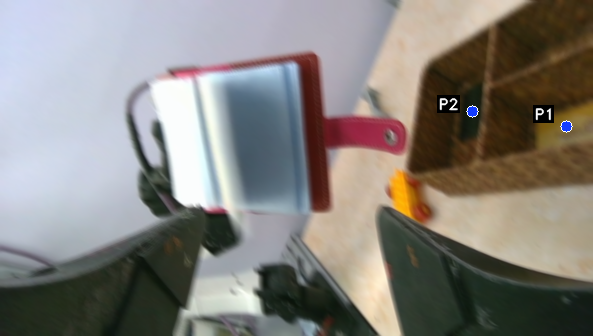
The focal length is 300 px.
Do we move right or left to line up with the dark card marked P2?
right

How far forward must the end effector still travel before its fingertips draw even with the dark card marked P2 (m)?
about 0.267 meters

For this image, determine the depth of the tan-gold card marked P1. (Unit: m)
about 0.317 meters

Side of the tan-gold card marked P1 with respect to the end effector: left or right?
right

